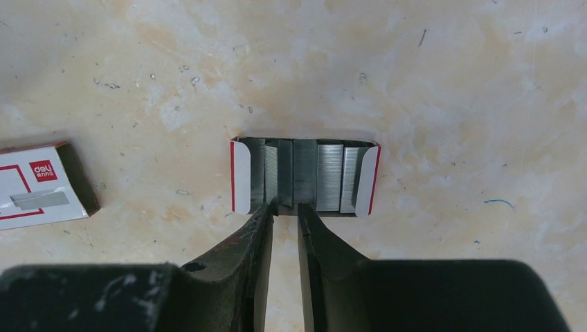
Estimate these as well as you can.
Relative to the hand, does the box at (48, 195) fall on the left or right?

left

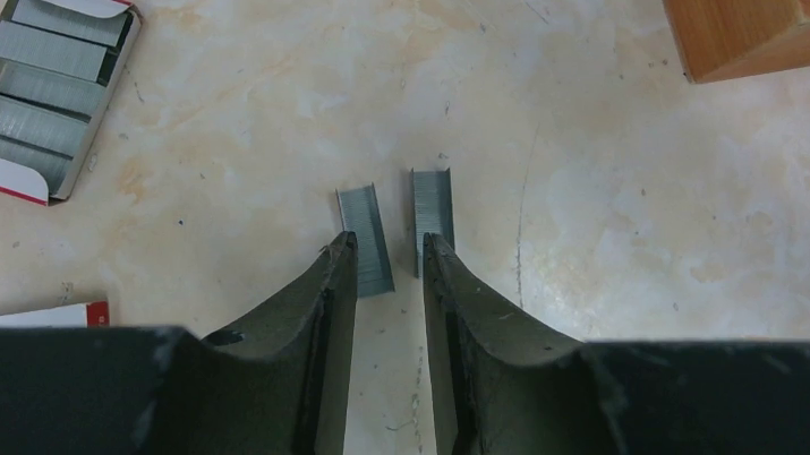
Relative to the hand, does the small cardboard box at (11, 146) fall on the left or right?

left

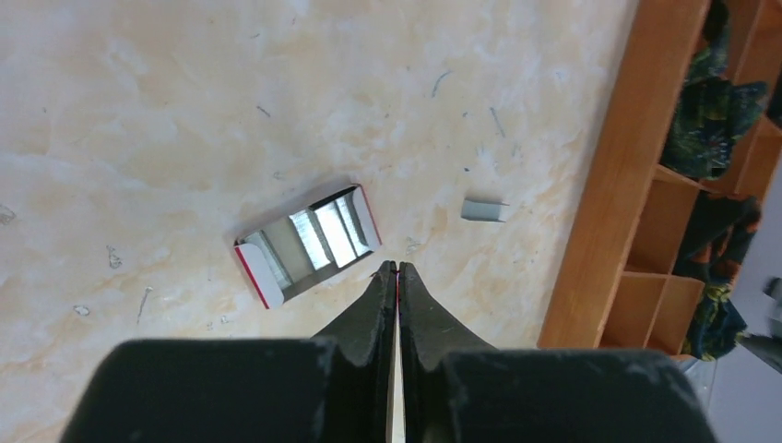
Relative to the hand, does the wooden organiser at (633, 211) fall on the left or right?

right

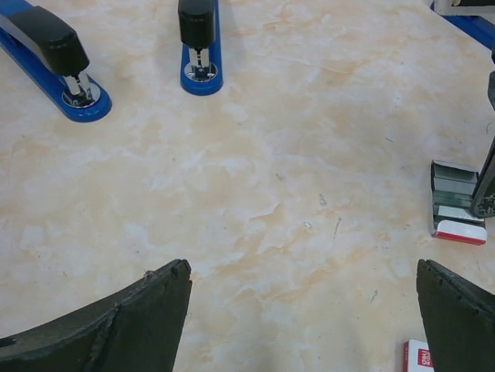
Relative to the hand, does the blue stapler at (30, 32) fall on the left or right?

left

